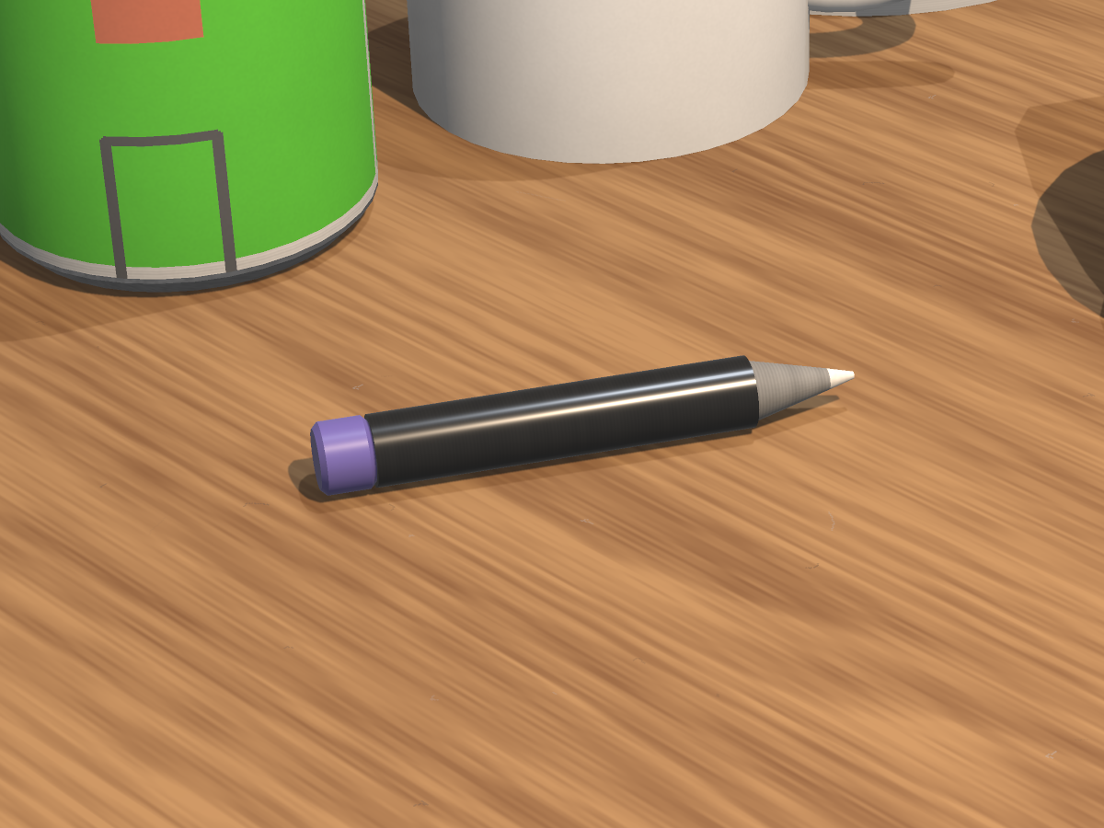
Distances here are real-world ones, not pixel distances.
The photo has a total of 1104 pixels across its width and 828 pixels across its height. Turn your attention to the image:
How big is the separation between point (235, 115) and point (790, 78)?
0.415 ft

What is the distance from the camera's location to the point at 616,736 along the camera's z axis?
0.48m

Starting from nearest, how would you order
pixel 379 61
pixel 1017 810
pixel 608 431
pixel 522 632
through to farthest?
pixel 1017 810
pixel 522 632
pixel 608 431
pixel 379 61

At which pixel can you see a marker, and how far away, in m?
(557, 421), 0.536 m

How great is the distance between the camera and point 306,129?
0.59 meters

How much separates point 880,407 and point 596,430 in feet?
0.17

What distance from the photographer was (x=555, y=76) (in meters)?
0.63

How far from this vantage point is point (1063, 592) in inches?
19.89

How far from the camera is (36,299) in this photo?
23.54 inches

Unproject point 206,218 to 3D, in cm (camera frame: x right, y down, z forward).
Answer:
(-6.2, -3.5, 58.7)

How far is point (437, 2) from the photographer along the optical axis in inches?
25.05

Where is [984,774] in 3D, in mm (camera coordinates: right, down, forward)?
(62, 52, 467)

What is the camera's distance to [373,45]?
68.6cm

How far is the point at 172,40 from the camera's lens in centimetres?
56.8

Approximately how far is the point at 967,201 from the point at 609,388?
0.358 ft

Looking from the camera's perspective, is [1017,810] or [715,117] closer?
[1017,810]

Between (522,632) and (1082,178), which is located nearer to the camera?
(522,632)

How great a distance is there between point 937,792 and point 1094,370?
12.1 centimetres
